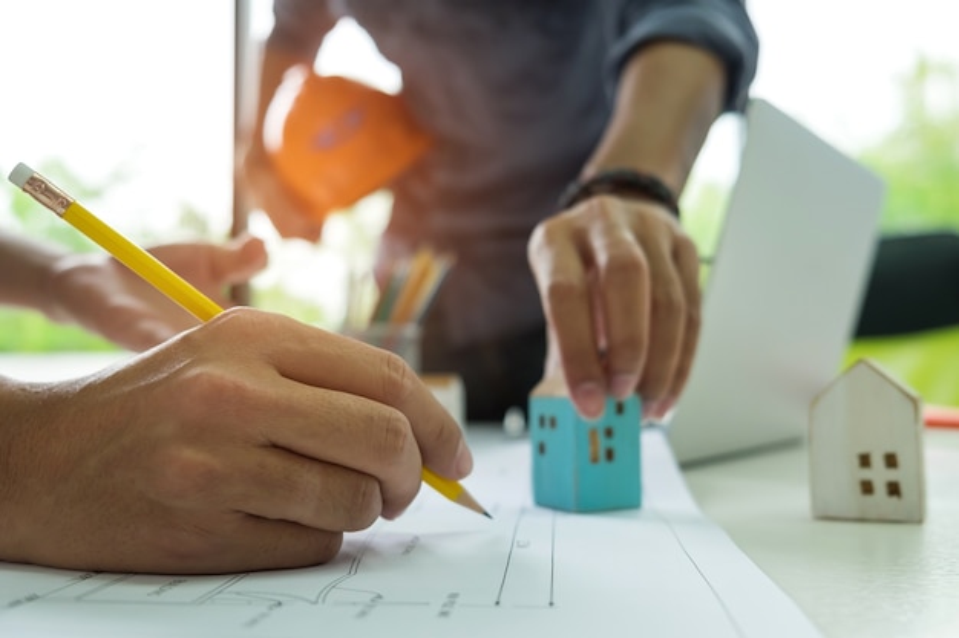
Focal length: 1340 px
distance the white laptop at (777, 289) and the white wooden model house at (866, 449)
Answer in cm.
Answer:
18.5 centimeters.
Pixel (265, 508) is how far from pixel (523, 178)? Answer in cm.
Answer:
65.1 centimeters.
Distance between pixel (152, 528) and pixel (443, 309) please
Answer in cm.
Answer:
65.9 centimeters.
